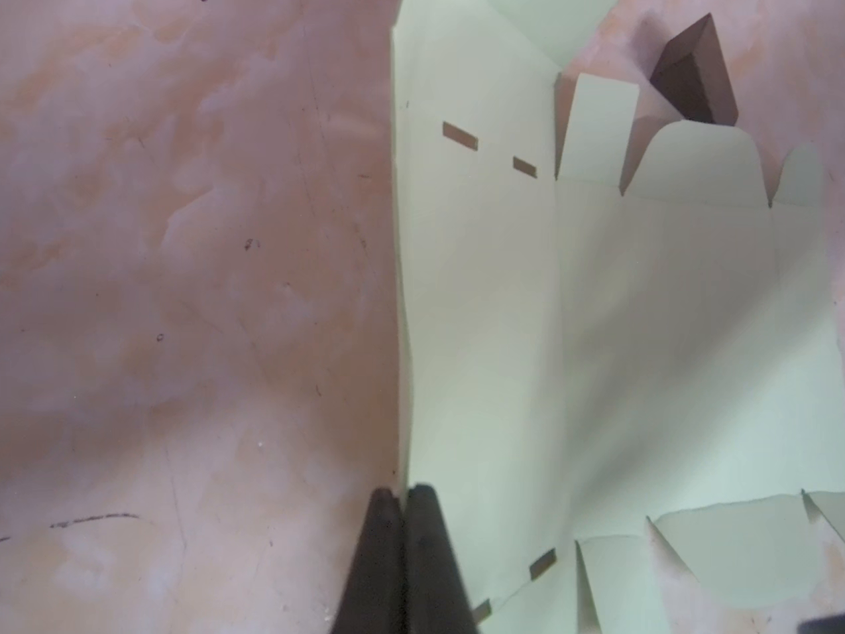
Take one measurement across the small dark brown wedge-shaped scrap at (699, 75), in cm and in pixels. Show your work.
True span: about 3.7 cm
Opposite edges: (655, 88), (727, 67)
Span in pixels = sqrt((727 - 655)^2 + (88 - 67)^2) = 75 px
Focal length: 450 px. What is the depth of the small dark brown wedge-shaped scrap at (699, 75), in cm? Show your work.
Depth = focal length * true span / span in pixels = 450 * 3.7 / 75 = 22.2 cm
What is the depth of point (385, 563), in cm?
7.2
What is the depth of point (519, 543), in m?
0.159
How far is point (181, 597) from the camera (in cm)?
14.4
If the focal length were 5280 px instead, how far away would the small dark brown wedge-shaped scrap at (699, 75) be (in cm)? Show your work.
Depth = focal length * true span / span in pixels = 5280 * 3.7 / 75 = 260.5 cm
